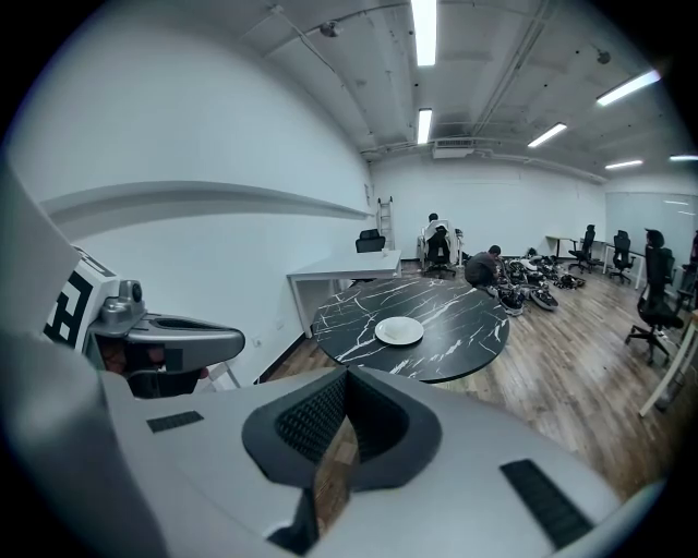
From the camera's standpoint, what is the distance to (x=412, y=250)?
456.0 cm

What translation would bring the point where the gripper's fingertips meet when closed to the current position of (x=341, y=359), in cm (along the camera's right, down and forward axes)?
(-1.4, 15.4, 32.4)

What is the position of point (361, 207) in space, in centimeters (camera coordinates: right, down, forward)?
(26.8, -169.5, 346.5)

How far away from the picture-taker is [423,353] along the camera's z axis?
401mm

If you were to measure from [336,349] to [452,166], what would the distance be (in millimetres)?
5321

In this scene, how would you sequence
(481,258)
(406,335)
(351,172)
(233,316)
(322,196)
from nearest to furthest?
(406,335), (233,316), (322,196), (481,258), (351,172)

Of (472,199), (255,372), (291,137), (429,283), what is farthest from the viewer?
(472,199)

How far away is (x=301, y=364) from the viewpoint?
1371mm

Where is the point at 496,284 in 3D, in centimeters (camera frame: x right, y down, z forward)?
(237.5, 1.8, 214.4)

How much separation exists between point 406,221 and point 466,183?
6.525 ft

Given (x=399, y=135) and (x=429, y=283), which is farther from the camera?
(x=399, y=135)

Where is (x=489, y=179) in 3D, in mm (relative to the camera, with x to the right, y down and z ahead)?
(3714, -2787, 3163)

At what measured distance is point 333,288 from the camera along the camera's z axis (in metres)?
2.420

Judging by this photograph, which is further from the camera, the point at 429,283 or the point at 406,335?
the point at 429,283

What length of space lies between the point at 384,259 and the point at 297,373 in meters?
1.283

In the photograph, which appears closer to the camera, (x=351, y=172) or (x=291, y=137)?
(x=291, y=137)

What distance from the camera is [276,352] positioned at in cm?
135.1

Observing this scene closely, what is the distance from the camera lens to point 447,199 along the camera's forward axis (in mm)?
3794

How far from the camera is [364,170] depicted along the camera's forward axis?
3840mm

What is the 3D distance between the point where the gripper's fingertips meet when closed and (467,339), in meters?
0.481

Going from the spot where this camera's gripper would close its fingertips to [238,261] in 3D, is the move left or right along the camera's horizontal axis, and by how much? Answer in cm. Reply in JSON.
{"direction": "left", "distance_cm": 78.7}

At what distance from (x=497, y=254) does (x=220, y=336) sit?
3149 millimetres

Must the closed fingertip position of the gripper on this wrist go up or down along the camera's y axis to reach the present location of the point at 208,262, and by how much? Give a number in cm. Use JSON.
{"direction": "up", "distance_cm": 18.8}

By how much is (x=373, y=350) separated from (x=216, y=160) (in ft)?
4.199

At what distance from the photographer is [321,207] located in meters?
2.142

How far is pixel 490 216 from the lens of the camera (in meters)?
3.428

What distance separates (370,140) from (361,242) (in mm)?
2565
